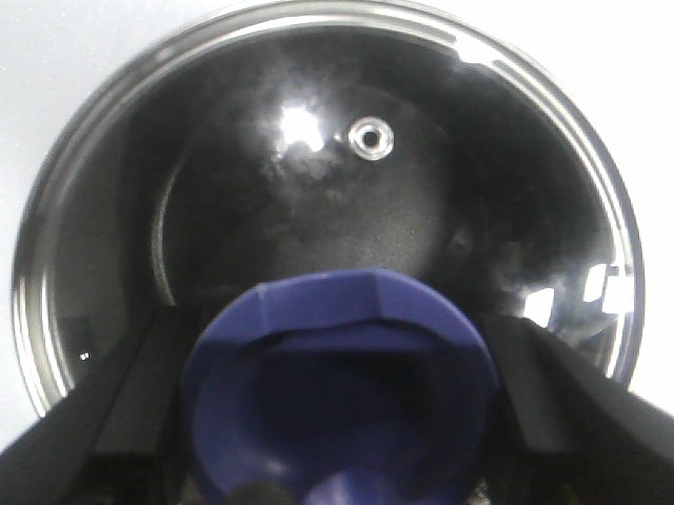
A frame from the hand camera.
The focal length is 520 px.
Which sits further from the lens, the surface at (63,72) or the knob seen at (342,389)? the surface at (63,72)
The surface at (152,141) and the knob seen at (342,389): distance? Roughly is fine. 4 in
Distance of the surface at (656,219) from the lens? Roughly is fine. 9 in
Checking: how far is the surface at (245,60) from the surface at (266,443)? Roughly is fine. 4 in
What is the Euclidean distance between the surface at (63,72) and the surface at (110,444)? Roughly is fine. 7 in
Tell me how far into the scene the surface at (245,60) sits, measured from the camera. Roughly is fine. 5 in
